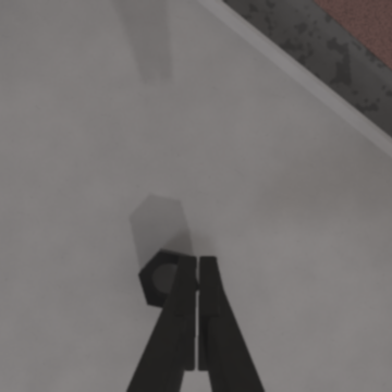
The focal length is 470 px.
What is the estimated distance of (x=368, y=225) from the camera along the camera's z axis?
23.5cm

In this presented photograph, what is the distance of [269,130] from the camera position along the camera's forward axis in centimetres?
23.4

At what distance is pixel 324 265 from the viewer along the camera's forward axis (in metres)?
0.23

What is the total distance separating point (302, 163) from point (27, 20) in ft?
0.50

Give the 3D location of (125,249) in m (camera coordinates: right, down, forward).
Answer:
(-0.035, 0.027, 0.229)

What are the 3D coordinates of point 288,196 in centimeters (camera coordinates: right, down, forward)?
(4.6, 0.0, 23.4)

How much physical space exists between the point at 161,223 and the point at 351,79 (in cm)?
12.2

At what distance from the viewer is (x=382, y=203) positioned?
23.6 cm

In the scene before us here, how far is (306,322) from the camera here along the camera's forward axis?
233 millimetres

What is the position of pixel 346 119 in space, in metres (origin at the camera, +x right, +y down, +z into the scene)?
(0.076, -0.038, 0.233)

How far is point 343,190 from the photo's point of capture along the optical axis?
0.23m

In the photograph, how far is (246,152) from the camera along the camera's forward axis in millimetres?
233

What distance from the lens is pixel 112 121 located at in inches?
9.05

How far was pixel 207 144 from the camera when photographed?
0.23 metres
